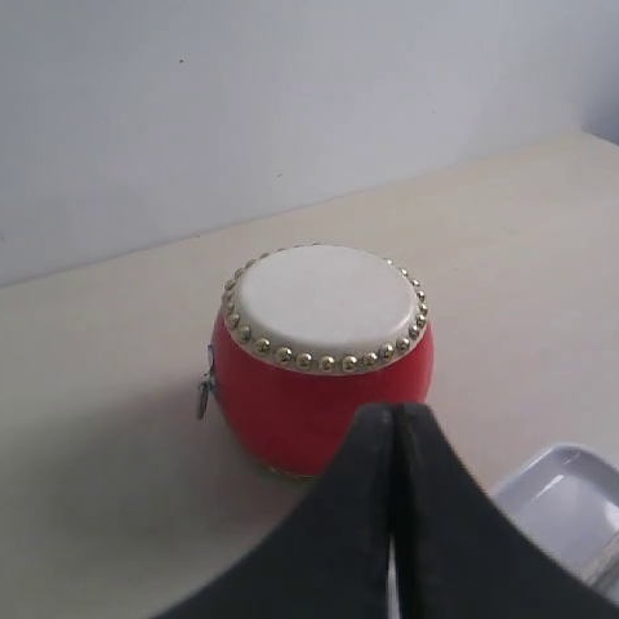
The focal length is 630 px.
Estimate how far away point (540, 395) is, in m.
0.475
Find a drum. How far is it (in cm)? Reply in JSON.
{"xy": [323, 328], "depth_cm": 34.8}
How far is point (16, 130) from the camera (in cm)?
46.5
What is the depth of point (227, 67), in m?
0.545
